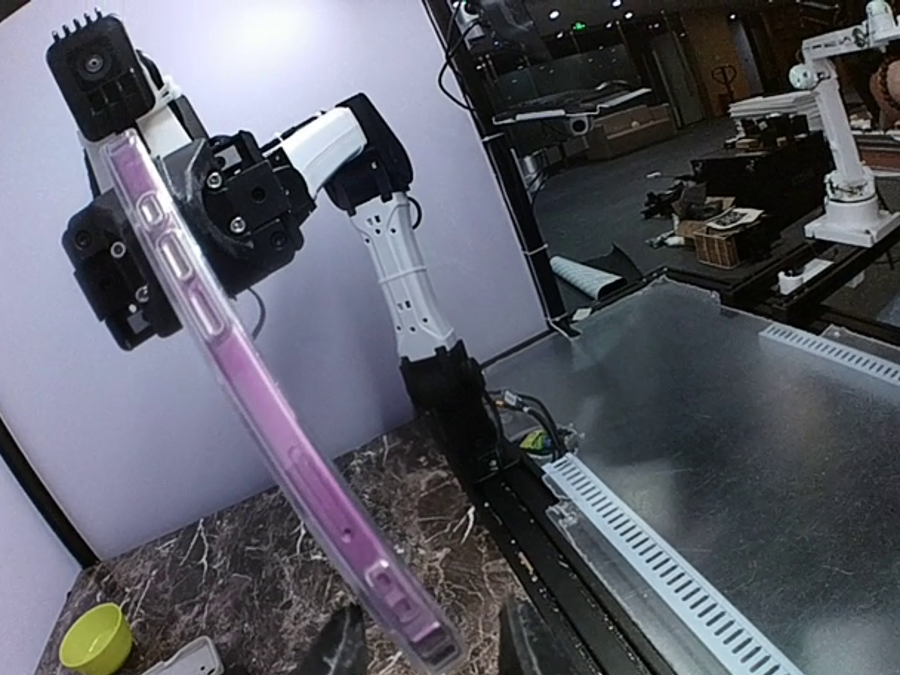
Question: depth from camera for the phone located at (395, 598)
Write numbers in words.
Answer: nine centimetres

